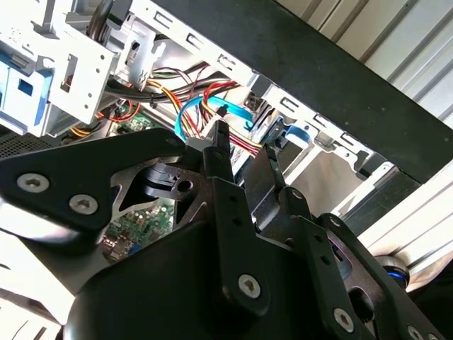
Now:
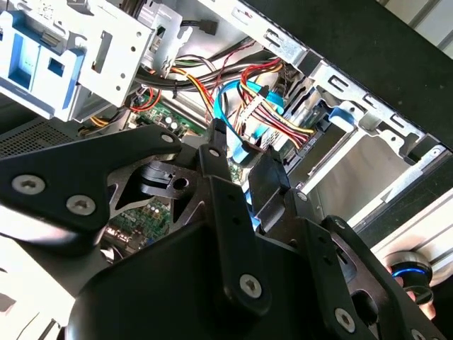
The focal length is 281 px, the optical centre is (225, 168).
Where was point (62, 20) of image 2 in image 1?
[30, 43]
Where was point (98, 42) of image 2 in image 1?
[64, 64]
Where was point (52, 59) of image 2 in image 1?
[21, 80]
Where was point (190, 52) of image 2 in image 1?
[166, 64]
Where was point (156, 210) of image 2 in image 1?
[140, 216]
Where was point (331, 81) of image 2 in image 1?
[282, 102]
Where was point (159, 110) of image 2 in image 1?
[139, 120]
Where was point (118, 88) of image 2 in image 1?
[86, 106]
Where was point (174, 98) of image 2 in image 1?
[154, 108]
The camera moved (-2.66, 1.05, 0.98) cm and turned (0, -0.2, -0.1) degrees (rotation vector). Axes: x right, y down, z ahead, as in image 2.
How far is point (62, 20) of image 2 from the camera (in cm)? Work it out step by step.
In image 1: (30, 43)
Lens distortion: small
With the camera's turn undone = (30, 43) rotated by (0, 0.2, 0.1) degrees = (32, 43)
Parallax in x = 32 - 62 = -30 px
Pixels from centre = 32 - 225 = -193 px
Depth = (focal length × move right - pixels from centre × move ahead) / parallax = (281 × (-2.66) - (-193) × 0.98) / (-30) = (-747.46 - (-189.14)) / (-30) = -558.32 / (-30) = 18.6 cm
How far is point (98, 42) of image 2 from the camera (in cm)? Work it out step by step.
In image 1: (64, 64)
Lens distortion: small
With the camera's turn undone = (64, 64) rotated by (0, 0.2, 0.1) degrees = (65, 64)
Parallax in x = 65 - 98 = -33 px
Pixels from centre = 65 - 225 = -160 px
Depth = (focal length × move right - pixels from centre × move ahead) / parallax = (281 × (-2.66) - (-160) × 0.98) / (-33) = (-747.46 - (-156.8)) / (-33) = -590.66 / (-33) = 17.9 cm
